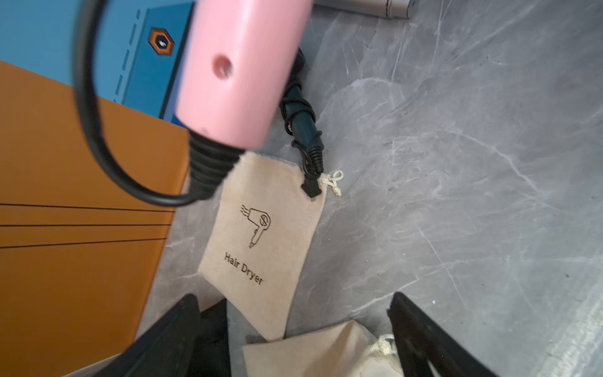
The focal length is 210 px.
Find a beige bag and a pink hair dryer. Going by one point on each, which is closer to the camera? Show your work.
Beige bag: pixel (267, 220), depth ≈ 34.1 cm
Pink hair dryer: pixel (246, 34), depth ≈ 5.9 cm
Comparison: 5.9 < 34.1
Answer: pink hair dryer
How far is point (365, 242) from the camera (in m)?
0.253
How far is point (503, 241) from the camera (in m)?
0.187
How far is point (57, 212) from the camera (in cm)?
38.6
